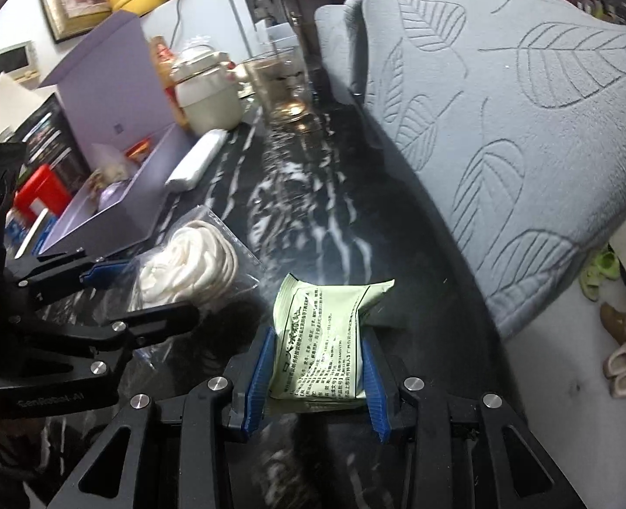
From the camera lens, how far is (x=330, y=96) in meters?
0.41

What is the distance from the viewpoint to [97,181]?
33.9 centimetres

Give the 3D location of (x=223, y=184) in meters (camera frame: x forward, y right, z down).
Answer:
(0.291, -0.104, -0.081)

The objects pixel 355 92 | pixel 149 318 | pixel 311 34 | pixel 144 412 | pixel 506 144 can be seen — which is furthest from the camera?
pixel 311 34

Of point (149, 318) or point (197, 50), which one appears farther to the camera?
point (197, 50)

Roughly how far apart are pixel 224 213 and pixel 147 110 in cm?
29.2

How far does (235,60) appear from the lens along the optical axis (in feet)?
2.73

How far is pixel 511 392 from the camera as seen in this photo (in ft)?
0.33

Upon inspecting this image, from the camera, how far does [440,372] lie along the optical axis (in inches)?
4.78

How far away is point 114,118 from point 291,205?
39.7 centimetres

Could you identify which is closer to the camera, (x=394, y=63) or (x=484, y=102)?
(x=484, y=102)

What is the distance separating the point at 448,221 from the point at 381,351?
191mm

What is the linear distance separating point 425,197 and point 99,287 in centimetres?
25.7

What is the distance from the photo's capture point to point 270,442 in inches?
4.60

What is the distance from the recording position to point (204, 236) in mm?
151

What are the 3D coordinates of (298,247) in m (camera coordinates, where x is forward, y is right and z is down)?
(0.201, -0.011, -0.005)

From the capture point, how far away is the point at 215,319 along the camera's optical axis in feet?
0.58

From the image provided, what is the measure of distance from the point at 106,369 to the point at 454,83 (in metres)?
0.34

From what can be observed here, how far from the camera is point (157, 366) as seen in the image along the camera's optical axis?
0.528 ft

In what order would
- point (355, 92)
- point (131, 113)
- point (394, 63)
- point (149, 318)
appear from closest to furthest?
1. point (149, 318)
2. point (394, 63)
3. point (131, 113)
4. point (355, 92)

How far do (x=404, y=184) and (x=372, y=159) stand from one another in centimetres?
5.2

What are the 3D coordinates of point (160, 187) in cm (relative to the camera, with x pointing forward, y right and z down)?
(30.1, -19.8, -8.8)
